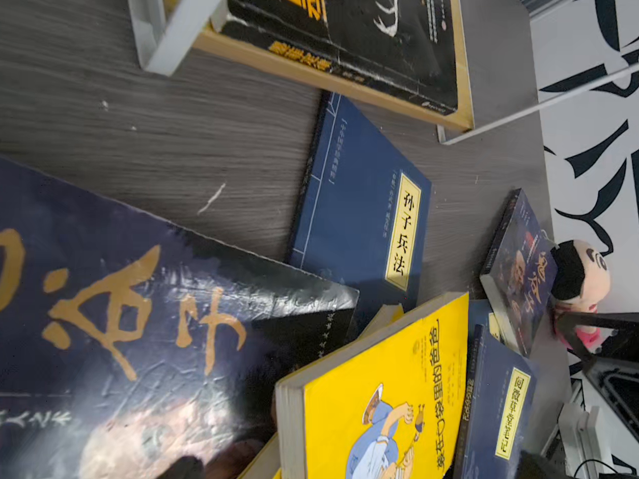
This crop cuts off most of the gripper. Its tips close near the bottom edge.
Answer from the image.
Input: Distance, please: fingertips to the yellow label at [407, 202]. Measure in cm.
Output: 23.9 cm
